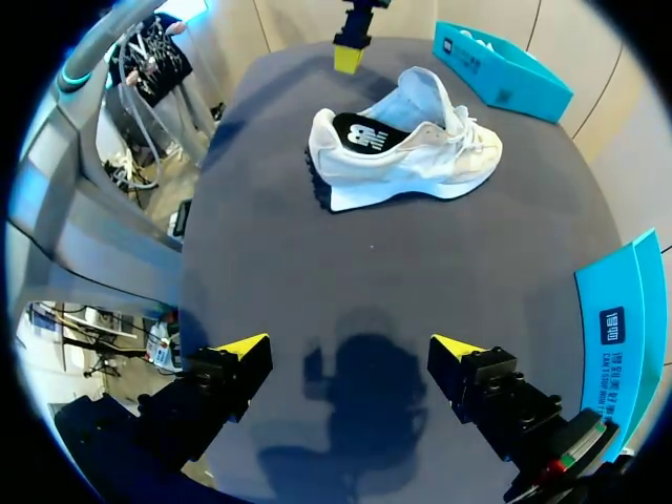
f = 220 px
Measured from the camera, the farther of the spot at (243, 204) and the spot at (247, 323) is the spot at (243, 204).
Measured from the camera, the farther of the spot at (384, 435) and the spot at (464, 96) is the spot at (464, 96).
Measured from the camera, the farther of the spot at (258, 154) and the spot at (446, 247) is the spot at (258, 154).
